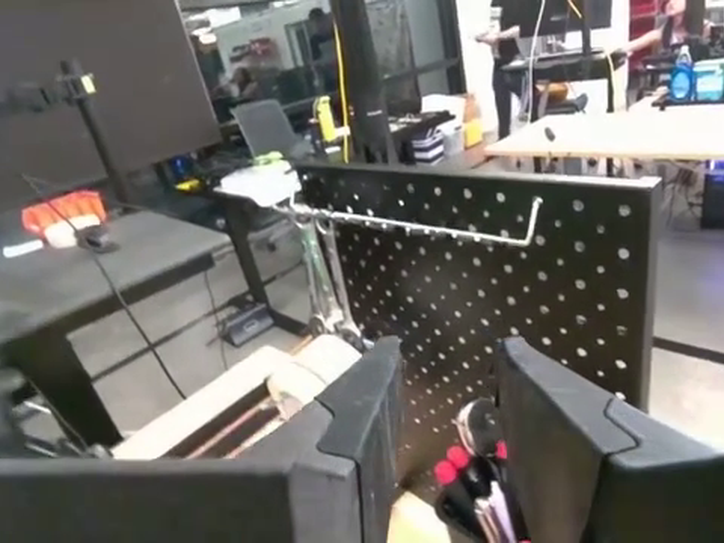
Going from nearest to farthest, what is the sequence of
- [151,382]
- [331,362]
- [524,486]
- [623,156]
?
[524,486]
[331,362]
[623,156]
[151,382]

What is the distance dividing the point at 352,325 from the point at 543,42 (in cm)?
351.1

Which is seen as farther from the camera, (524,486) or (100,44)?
(100,44)

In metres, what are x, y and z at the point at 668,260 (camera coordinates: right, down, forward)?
(1.700, -0.062, 2.544)

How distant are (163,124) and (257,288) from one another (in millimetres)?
1289

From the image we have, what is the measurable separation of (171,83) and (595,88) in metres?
2.766

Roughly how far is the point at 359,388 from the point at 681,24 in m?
3.641

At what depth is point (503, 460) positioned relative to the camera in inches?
14.15

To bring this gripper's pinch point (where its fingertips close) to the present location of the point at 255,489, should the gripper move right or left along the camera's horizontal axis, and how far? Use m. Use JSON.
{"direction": "left", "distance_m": 0.028}

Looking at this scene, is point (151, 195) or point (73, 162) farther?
point (151, 195)

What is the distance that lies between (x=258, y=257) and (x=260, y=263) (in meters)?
0.101

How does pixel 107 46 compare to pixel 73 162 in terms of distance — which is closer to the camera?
pixel 73 162

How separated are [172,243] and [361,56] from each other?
1.316 m

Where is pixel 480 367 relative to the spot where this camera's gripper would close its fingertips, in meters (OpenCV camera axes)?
(0.075, 0.058, 0.278)

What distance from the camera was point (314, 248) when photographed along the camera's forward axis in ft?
1.386

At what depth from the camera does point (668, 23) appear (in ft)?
9.273

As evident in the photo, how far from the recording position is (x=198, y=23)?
3.224m

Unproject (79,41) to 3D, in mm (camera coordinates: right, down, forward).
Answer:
(-1579, -1292, 2874)

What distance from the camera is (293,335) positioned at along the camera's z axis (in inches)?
105.21

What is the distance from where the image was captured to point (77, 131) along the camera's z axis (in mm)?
2662

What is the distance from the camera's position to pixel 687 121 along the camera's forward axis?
7.112 ft

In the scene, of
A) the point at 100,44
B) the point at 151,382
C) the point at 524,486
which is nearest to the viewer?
the point at 524,486

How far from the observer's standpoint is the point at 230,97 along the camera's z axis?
344.1 centimetres

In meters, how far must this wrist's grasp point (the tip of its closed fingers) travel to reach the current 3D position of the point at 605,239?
0.192

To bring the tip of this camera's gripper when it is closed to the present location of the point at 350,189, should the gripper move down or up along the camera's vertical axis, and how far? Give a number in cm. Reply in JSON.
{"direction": "up", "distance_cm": 8.6}

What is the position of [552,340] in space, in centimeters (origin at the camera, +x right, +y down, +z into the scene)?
(12.8, 4.6, 31.6)

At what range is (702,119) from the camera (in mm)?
2138
